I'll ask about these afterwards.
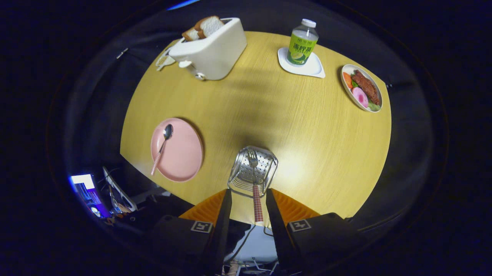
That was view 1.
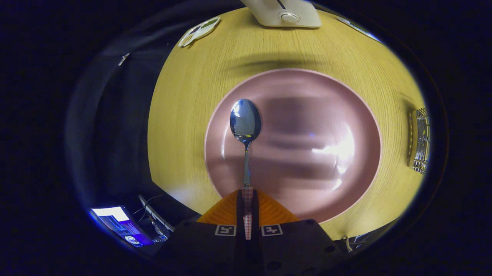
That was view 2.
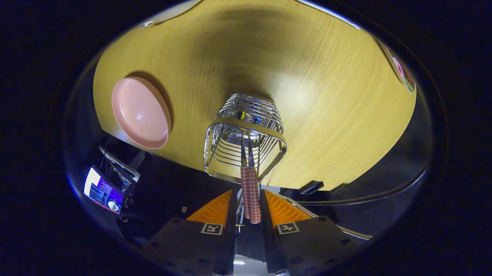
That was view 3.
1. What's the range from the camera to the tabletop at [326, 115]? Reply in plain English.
Looks like 0.174 m.
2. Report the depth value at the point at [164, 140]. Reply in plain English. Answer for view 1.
Estimated at 0.337 m.
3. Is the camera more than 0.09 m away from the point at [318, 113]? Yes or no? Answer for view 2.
Yes.
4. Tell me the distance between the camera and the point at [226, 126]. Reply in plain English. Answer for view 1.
The depth is 0.318 m.
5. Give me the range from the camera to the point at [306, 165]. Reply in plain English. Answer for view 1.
The depth is 0.290 m.
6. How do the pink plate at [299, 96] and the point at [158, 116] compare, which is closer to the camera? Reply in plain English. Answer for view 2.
The pink plate at [299, 96], by the look of it.
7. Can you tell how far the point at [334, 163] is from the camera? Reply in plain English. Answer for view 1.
The camera is 0.277 m from the point at [334, 163].
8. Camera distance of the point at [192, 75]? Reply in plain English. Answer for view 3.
About 0.150 m.
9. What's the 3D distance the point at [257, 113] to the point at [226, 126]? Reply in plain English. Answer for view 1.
About 0.088 m apart.
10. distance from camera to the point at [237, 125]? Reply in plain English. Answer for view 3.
Close to 0.097 m.
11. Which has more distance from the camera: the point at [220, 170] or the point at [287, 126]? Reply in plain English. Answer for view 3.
It's the point at [220, 170].
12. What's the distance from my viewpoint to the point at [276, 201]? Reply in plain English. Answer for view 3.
It's about 0.104 m away.
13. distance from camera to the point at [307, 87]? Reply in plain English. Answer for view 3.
Around 0.148 m.
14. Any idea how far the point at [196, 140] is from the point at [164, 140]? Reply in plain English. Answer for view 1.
Approximately 0.129 m.
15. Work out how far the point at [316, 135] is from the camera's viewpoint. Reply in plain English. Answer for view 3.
0.207 m from the camera.
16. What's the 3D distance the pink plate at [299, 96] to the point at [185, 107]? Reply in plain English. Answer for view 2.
I get 0.215 m.
